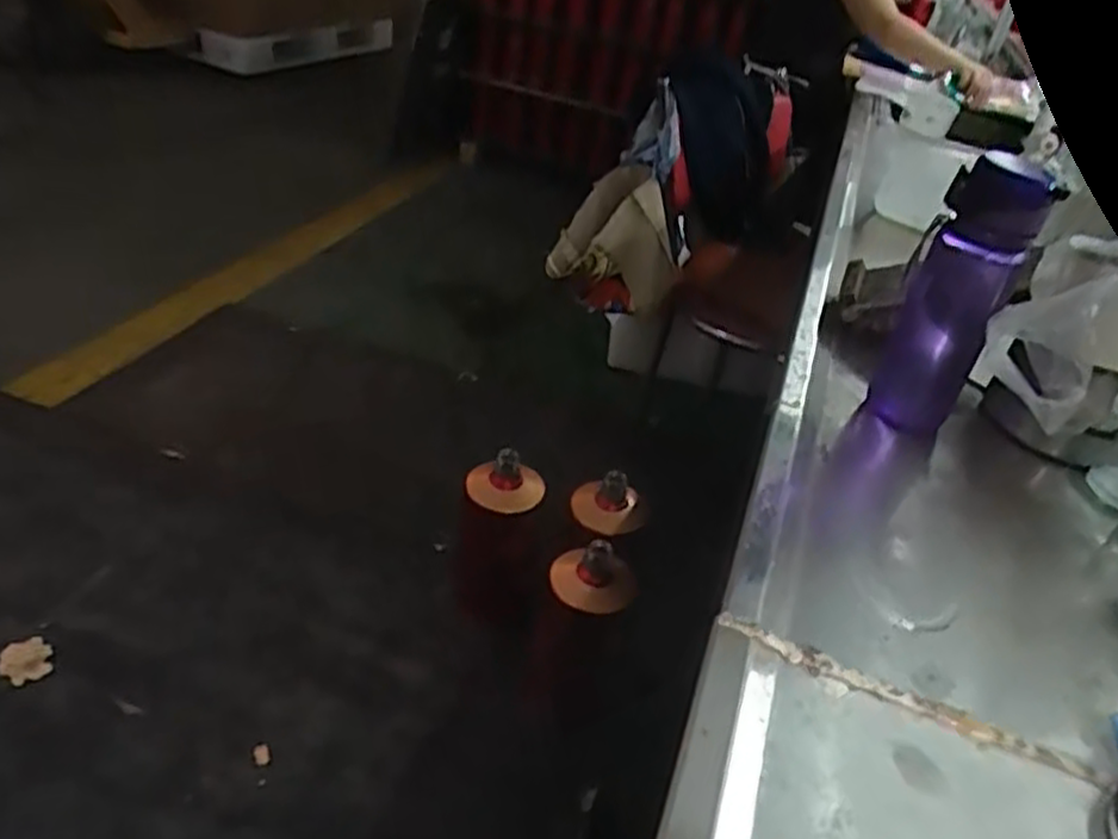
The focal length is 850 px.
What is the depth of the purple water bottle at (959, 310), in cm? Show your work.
Endpoints: (1021, 157), (889, 427)
Actual size ≈ 25.0 cm
Size in pixels = √((1021 − 889)² + (427 − 157)²) = 301 px
Depth = focal length × actual size / size in pixels = 850 × 25.0 / 301 = 70.6 cm
